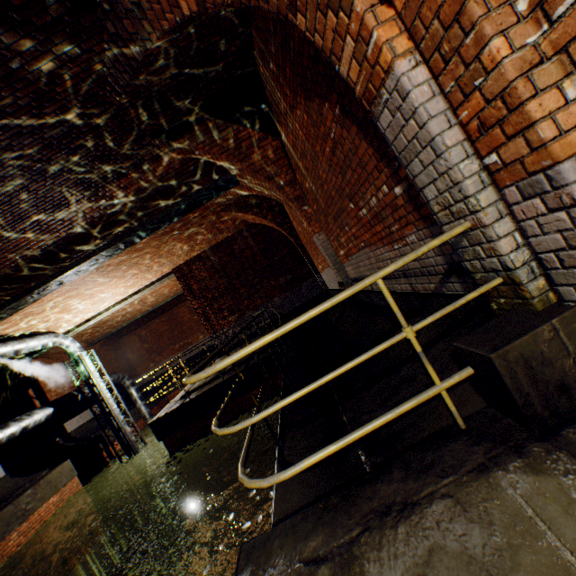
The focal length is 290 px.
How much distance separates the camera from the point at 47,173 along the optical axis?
4293 millimetres

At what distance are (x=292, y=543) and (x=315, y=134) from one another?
406 cm

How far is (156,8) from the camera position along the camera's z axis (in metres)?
2.62

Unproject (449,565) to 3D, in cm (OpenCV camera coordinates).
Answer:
(67, 114, 119)

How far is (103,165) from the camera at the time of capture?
473 centimetres

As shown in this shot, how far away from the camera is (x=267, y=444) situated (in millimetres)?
9164

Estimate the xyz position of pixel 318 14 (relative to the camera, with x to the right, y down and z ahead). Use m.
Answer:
(0.19, -1.73, 1.82)

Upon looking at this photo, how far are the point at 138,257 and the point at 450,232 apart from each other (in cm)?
962

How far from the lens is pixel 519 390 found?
1409mm

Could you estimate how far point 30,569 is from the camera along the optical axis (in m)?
8.46

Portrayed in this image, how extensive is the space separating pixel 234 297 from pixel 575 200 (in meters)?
10.8

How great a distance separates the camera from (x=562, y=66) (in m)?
1.11

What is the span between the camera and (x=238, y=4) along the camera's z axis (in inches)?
89.7

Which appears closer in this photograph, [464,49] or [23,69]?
[464,49]

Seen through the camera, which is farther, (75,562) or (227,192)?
(75,562)

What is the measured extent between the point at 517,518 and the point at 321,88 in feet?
11.5

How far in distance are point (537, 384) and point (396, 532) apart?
3.21 ft

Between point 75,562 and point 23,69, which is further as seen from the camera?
point 75,562

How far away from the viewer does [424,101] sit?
5.03 ft

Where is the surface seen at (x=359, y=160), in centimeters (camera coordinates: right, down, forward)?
(74, -132, 299)

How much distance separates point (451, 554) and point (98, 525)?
14708mm

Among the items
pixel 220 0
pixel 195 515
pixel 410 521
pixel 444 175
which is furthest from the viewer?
pixel 195 515

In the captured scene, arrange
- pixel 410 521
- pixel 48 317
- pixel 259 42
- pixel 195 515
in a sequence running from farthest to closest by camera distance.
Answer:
1. pixel 195 515
2. pixel 48 317
3. pixel 259 42
4. pixel 410 521
